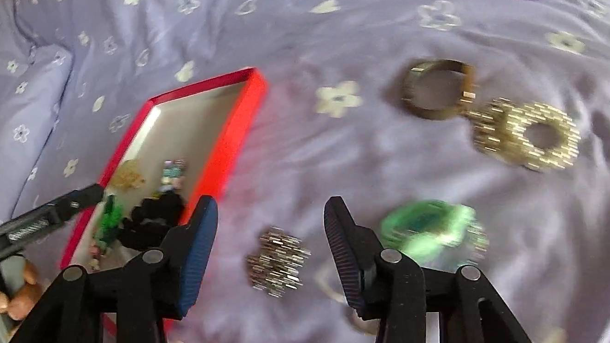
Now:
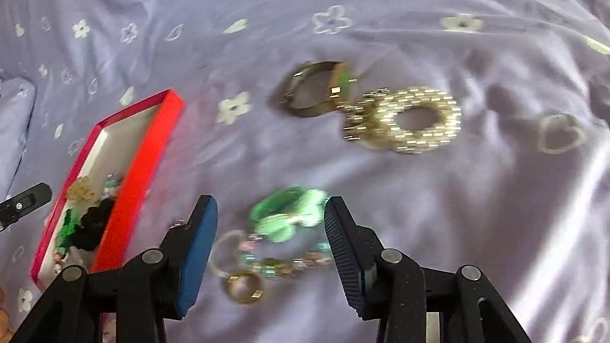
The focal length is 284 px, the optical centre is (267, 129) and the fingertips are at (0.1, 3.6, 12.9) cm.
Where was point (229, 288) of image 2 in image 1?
[352, 317]
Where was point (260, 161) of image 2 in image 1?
[382, 165]
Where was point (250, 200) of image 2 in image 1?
[377, 211]
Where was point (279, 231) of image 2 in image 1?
[425, 252]
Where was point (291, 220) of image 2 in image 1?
[439, 240]
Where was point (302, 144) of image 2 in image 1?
[431, 150]
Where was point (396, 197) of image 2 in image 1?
[530, 217]
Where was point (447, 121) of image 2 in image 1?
[568, 142]
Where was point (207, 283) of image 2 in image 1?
[323, 310]
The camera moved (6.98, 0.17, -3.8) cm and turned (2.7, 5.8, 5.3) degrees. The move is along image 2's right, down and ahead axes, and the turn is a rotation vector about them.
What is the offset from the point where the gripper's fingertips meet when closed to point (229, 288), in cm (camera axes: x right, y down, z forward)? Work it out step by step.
Match in image 1: (352, 317)
Lens distortion: too large to triangulate
Depth ≈ 16.5 cm
Right of the camera ≈ -2.5 cm
Down from the camera ≈ 10.5 cm
Offset = (right, down, depth) - fingertips = (-2.5, 10.5, 16.5) - (0.1, 3.6, 12.9) = (-2.6, 6.9, 3.6) cm
Is that point where the fingertips would close? no
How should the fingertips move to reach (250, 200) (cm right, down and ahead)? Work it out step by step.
Match in image 1: (377, 211)
Lens distortion: too large to triangulate
Depth ≈ 21.0 cm
Right of the camera ≈ -1.3 cm
Down from the camera ≈ 5.4 cm
Offset = (right, down, depth) - fingertips = (-1.3, 5.4, 21.0) - (0.1, 3.6, 12.9) = (-1.4, 1.8, 8.1) cm
Is that point where the fingertips would close? no
